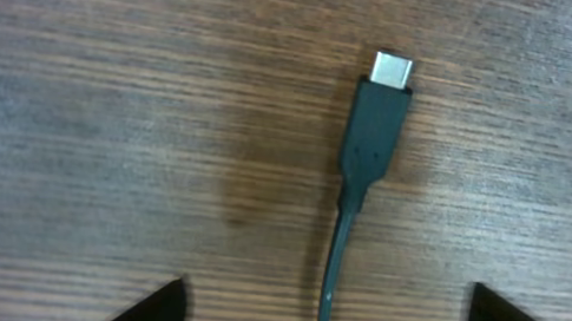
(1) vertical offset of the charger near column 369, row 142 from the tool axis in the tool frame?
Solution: 1.5 in up.
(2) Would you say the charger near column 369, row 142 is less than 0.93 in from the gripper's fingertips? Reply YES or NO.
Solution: NO.
